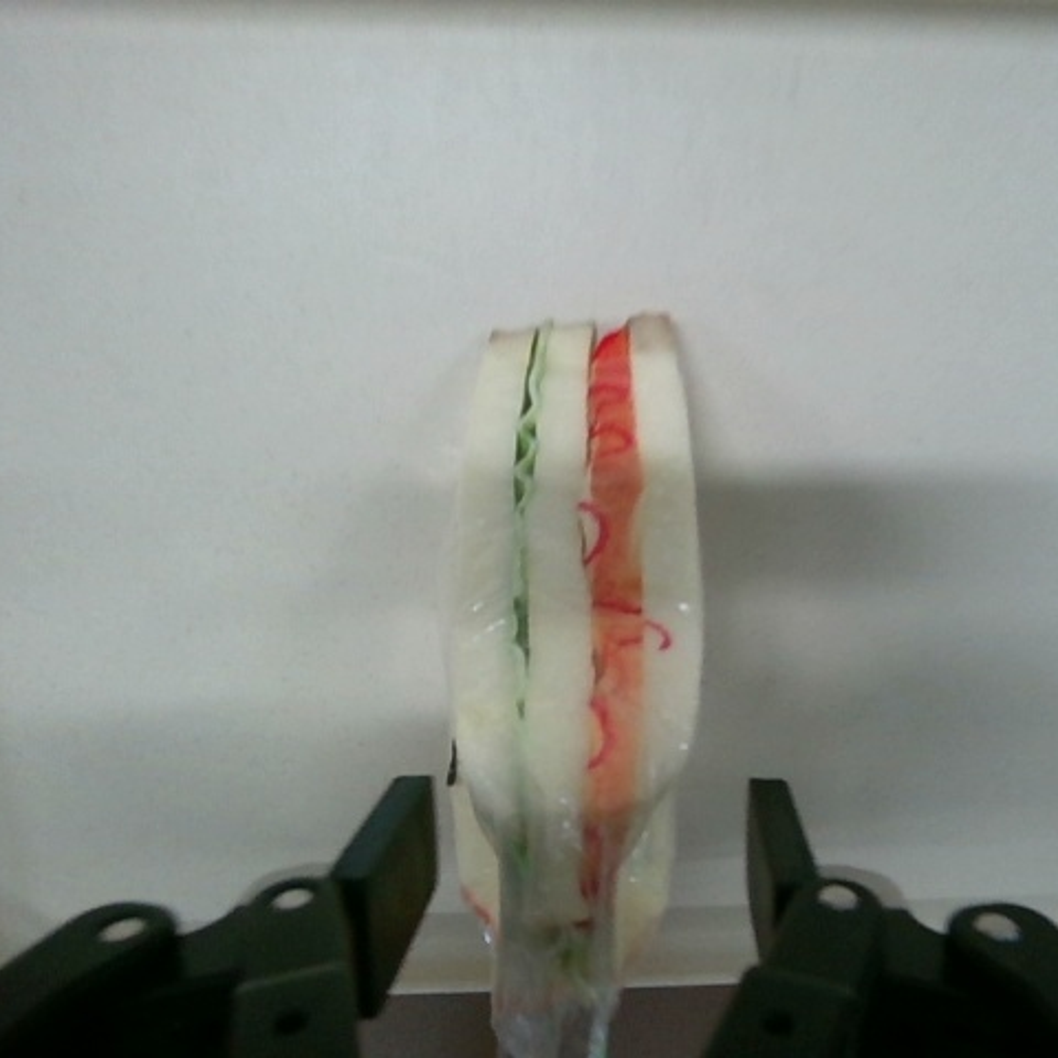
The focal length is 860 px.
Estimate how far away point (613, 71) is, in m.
0.201
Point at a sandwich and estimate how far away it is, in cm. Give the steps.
Position in the image: (576, 640)
Edge pixels: (448, 685), (699, 685)
Size in the image = 699 − 448 = 251 px
True size ≈ 4.6 cm
Depth = focal length × true size / size in the image = 860 × 4.6 / 251 = 15.8 cm
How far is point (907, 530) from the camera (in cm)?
23.2
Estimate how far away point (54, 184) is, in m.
0.201
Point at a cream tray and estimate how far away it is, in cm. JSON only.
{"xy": [1006, 331], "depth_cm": 22.0}
